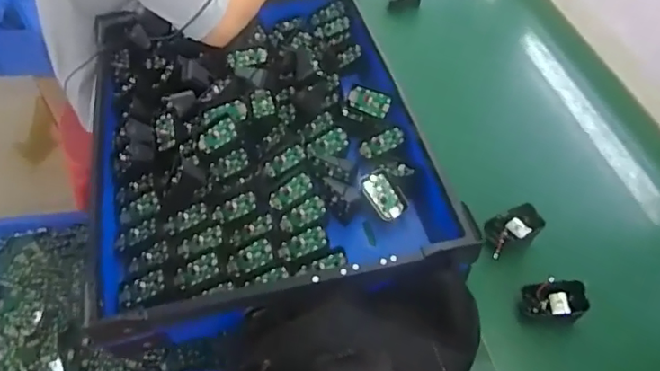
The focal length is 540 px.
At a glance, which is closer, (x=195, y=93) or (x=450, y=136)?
(x=195, y=93)

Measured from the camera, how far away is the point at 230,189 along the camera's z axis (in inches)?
29.77

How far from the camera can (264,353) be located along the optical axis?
1.829 ft

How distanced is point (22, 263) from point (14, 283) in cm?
4.3

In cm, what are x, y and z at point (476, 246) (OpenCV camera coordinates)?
(16.4, 7.0, 61.7)

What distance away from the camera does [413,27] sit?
205.6 cm

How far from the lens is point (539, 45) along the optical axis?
1671 mm

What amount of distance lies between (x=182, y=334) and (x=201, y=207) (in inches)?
7.24

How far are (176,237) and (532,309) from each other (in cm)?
45.4

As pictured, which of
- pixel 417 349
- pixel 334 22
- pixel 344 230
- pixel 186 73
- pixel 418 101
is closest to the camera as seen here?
pixel 417 349

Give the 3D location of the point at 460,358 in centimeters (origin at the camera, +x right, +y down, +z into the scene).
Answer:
(13.8, 18.4, 56.9)

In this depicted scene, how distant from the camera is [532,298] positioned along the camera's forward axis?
0.656 m

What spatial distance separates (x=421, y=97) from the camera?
2.049m

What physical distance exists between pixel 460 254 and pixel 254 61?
47.9 cm

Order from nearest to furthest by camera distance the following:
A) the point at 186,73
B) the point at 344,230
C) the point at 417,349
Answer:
1. the point at 417,349
2. the point at 344,230
3. the point at 186,73

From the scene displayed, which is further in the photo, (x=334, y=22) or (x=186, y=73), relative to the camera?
(x=334, y=22)

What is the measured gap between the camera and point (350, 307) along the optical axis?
580 millimetres

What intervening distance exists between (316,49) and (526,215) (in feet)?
1.387

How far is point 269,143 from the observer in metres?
0.798

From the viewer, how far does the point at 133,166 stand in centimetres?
78.0

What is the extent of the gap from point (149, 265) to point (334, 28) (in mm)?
539

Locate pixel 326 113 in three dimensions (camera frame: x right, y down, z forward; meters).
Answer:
(-0.006, -0.106, 0.820)

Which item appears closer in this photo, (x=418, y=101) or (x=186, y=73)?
(x=186, y=73)
